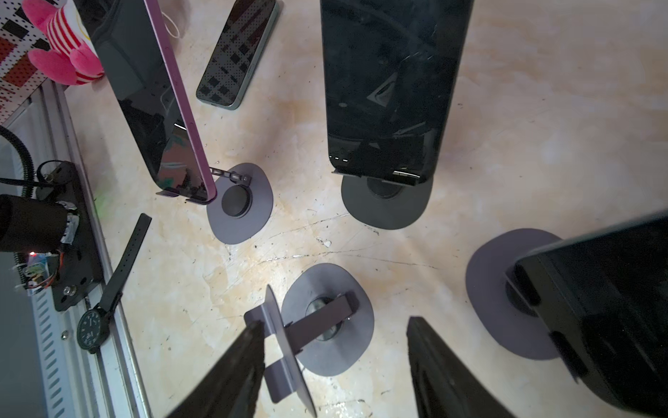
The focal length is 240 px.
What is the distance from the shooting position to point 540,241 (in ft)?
0.603

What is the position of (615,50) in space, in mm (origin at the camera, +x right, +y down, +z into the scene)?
(231, -122, 192)

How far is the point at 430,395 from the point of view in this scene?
66mm

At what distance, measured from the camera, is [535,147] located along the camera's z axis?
0.644 ft

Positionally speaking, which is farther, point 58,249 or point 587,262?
point 58,249

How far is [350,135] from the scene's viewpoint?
153 millimetres

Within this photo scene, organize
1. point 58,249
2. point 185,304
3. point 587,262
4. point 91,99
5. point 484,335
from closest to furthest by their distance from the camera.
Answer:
point 587,262, point 484,335, point 185,304, point 58,249, point 91,99

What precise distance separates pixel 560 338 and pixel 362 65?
0.553ft

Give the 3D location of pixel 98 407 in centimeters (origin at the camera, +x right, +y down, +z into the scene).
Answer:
(-25.7, 20.2, 27.0)

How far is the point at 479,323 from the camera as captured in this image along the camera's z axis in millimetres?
186

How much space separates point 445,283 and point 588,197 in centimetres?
12.2

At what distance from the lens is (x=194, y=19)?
35.8 cm

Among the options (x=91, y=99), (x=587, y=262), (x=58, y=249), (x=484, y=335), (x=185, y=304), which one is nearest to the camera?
(x=587, y=262)

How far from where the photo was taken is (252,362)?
86mm

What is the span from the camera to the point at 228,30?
1.044 ft

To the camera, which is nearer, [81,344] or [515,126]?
[515,126]

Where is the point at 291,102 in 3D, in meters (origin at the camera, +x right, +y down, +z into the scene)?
(-0.049, -0.115, 0.276)

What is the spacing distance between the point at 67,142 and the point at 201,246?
334mm

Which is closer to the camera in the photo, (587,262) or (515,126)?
(587,262)

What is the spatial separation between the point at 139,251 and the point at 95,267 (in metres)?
0.062

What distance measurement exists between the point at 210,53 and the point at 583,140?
16.79 inches

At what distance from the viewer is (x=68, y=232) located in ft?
1.028

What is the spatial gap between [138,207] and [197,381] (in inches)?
8.34
